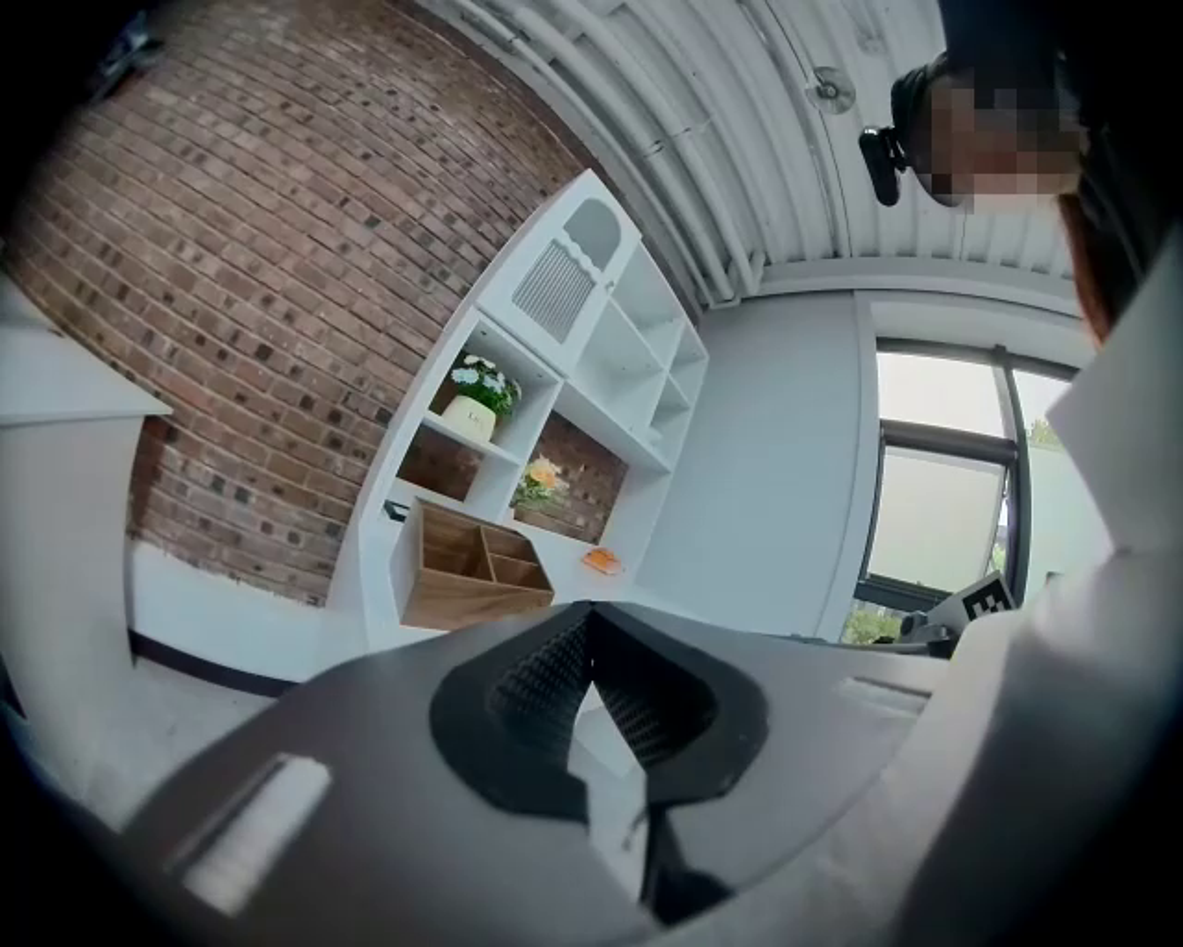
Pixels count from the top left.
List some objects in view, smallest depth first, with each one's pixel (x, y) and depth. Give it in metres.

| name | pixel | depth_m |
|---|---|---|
| wooden desk organizer | [451, 570] | 0.383 |
| potted white flower | [485, 394] | 0.638 |
| white shelf cabinet | [573, 307] | 0.708 |
| orange flower | [540, 470] | 0.775 |
| orange object | [599, 559] | 1.154 |

